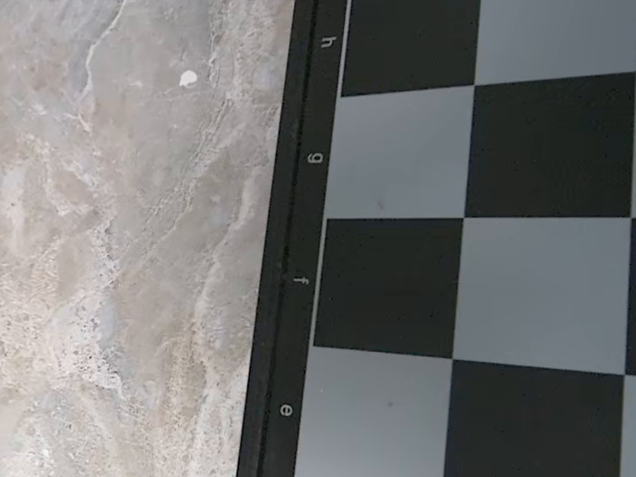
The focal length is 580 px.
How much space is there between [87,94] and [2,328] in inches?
4.63

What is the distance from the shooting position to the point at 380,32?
8.75 inches

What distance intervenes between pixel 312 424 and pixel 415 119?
0.320 feet

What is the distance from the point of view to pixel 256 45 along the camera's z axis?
0.273m

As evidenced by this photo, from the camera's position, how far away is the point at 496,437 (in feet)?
0.580

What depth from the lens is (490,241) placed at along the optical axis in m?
0.195

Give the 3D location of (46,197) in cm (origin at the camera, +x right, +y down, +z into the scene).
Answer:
(-13.5, -2.1, 27.2)

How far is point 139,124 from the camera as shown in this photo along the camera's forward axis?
0.897 ft

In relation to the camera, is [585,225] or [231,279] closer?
[585,225]

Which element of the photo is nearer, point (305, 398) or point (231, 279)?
point (305, 398)

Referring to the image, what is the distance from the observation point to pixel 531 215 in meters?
0.195

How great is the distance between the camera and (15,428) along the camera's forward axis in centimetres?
23.5

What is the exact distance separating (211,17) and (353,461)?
198 millimetres

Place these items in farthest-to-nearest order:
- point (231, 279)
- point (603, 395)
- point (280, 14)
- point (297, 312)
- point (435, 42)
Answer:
point (280, 14) > point (231, 279) > point (435, 42) > point (297, 312) > point (603, 395)

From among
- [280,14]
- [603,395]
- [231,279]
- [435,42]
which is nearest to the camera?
[603,395]

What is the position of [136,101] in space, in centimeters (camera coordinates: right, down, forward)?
(-8.7, -6.2, 27.7)

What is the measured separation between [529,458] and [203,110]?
18.2cm

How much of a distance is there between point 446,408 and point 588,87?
0.314 ft

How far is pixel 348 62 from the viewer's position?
221mm

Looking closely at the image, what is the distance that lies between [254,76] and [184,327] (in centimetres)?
10.7

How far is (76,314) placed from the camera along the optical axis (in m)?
0.250

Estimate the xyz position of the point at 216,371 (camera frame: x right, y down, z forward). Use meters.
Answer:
(-0.042, 0.051, 0.234)
